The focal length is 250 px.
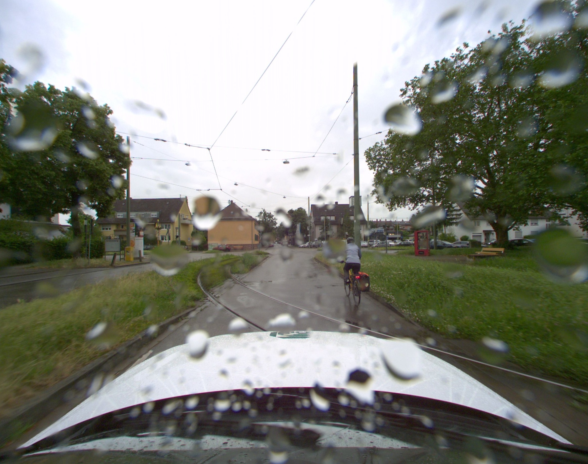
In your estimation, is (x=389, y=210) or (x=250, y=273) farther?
(x=389, y=210)

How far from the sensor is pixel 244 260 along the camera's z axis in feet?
48.9

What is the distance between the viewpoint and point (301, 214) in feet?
240

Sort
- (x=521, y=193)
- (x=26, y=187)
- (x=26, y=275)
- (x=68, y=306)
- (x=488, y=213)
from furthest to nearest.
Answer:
(x=488, y=213) > (x=521, y=193) > (x=26, y=187) > (x=26, y=275) > (x=68, y=306)

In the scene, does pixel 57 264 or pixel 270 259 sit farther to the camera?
pixel 270 259

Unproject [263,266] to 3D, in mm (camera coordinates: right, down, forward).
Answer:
(-2052, 2199, 15868)

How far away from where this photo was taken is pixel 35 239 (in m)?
19.0

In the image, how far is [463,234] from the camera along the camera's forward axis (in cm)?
6278

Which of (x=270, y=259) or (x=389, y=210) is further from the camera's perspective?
(x=389, y=210)

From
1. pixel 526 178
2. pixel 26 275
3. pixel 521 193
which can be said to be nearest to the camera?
pixel 26 275

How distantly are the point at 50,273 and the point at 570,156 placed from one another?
28913 millimetres

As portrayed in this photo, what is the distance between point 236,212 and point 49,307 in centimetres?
5305

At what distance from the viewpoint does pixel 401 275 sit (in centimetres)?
732

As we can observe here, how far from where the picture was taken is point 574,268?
9486 mm

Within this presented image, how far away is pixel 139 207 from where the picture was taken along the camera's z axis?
198 ft

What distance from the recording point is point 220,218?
178ft

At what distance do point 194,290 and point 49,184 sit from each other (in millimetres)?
17599

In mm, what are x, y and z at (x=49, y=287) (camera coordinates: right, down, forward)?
(-9056, 2024, 8722)

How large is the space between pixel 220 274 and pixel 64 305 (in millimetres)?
7070

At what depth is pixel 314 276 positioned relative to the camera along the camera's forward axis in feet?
35.5

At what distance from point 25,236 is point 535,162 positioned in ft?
119

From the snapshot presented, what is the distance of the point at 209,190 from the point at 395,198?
1741 centimetres

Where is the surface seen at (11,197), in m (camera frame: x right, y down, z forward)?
(-15.98, -1.94, 13.40)
